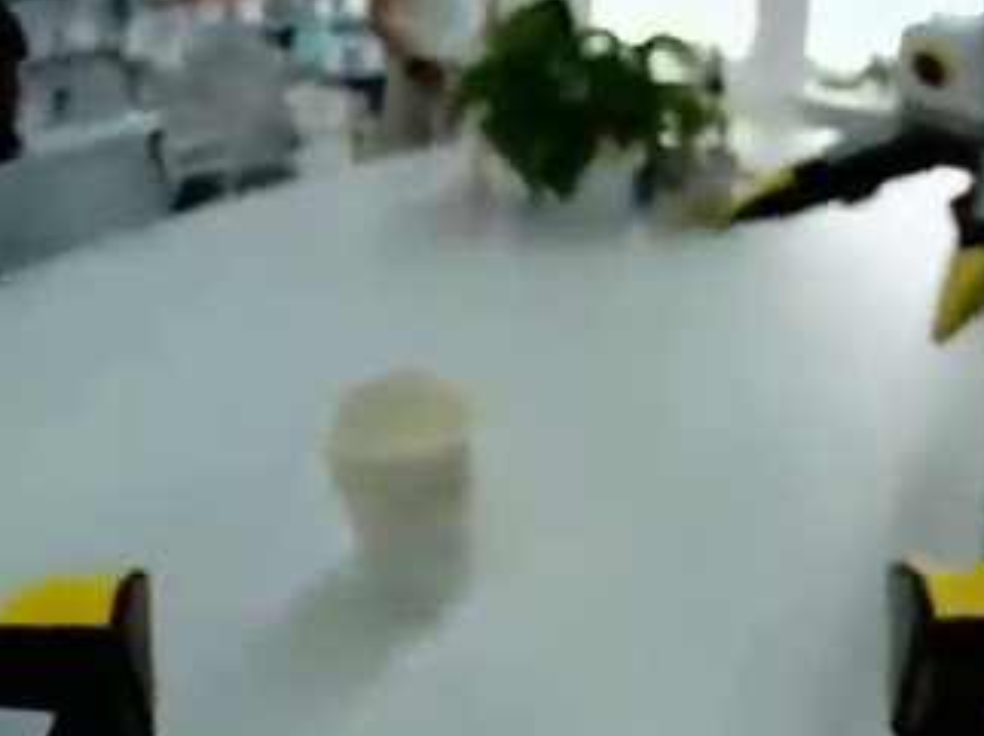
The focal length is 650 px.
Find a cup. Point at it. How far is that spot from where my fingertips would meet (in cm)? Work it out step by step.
Where the fingertips would meet: at (492, 550), depth ~ 12.4 cm
Cup: at (420, 548), depth ~ 30.1 cm
Ahead = object depth - fingertip depth = 30.1 - 12.4 = 17.7 cm
Right of the fingertips ~ -3.9 cm
Down from the fingertips ~ 7.1 cm
Distance = sqrt(ahead**2 + right**2 + down**2) = sqrt(17.7**2 + (-3.9)**2 + 7.1**2) = 19.5 cm
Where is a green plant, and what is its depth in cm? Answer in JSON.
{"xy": [563, 96], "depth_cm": 80.4}
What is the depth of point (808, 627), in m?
0.291
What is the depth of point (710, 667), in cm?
27.7
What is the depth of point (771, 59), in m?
4.753
